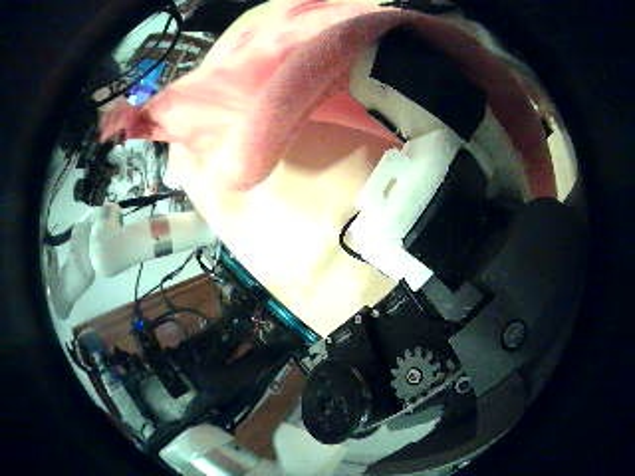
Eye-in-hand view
Query: How far into the scene is point 304,195, counting from the camera?
Result: 16.2 cm.
Query: Estimate the distance between the camera and point 328,326.
Result: 18.3 cm.
Query: How much farther away does point 286,298 sit than point 314,219?
Result: 4.5 cm.
Query: How far does point 262,203 lie from the point of view of this shot?
Result: 19.4 cm.
Query: Is point 326,125 nearer to the camera than point 175,246, or the other way round?
Result: Point 326,125.
Query: Next, the distance between point 328,326 and point 314,219.
Result: 14.5 cm.
Query: So how far is point 262,203 from point 304,195?
Result: 6.6 cm.
